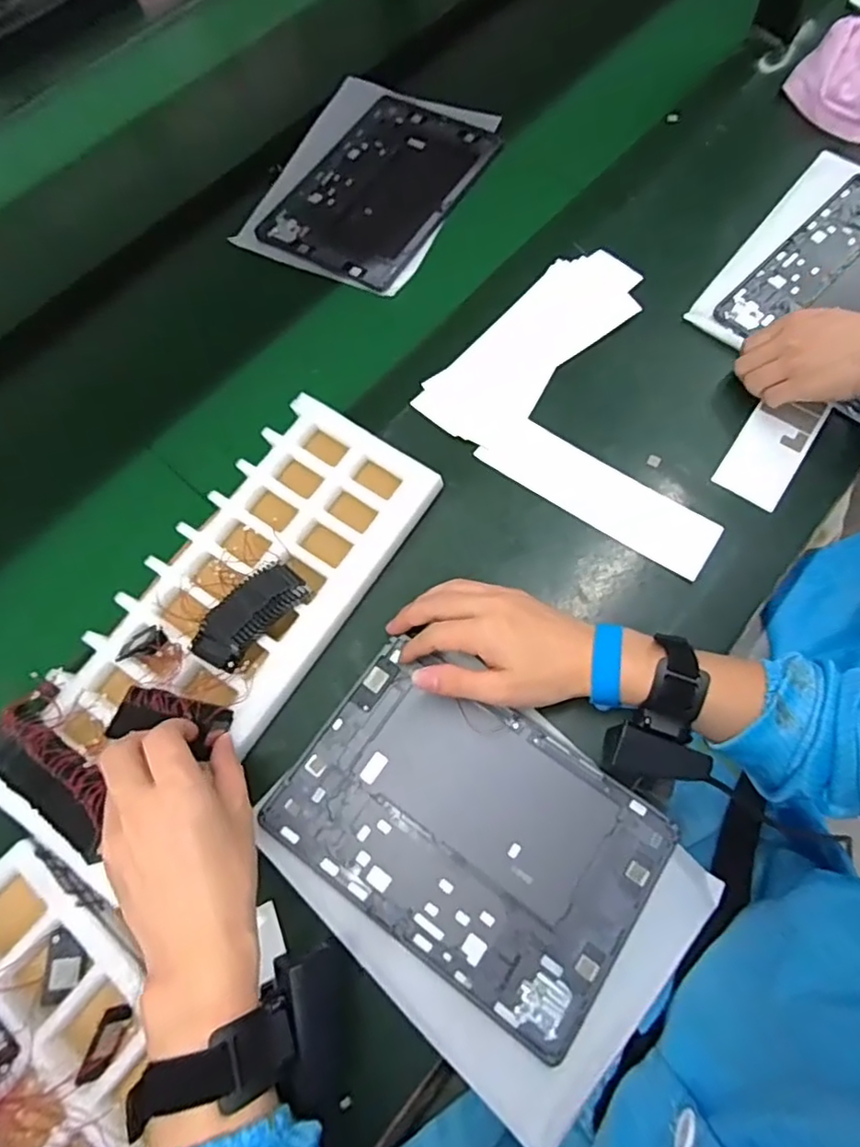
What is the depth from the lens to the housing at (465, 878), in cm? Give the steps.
Opposite edges: (328, 720), (621, 951)
Physical size across the view ~ 26.3 cm
Apparent size = sqrt((621 - 328)**2 + (951 - 720)**2) = 373 px
Focal length ~ 600 px
Depth = focal length * physical size / apparent size = 600 * 26.3 / 373 = 42.3 cm
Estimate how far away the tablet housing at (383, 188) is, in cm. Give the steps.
Opposite edges: (232, 240), (499, 118)
Physical size across the view ~ 32.7 cm
Apparent size = sqrt((499 - 232)**2 + (240 - 118)**2) = 294 px
Depth = focal length * physical size / apparent size = 600 * 32.7 / 294 = 66.7 cm
